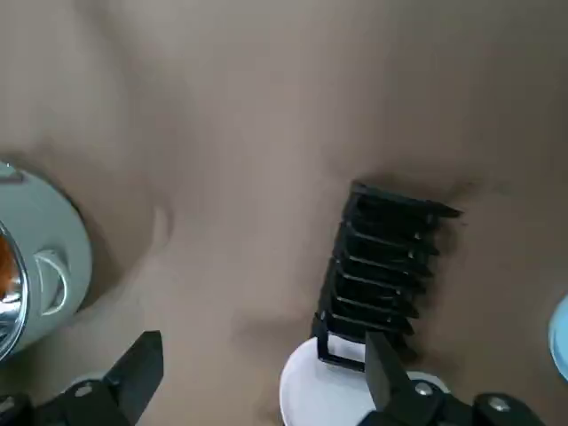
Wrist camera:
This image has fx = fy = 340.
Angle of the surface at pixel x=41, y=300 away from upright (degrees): 14
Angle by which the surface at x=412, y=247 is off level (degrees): 8
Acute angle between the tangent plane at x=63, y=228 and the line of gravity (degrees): 3
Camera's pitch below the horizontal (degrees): 80
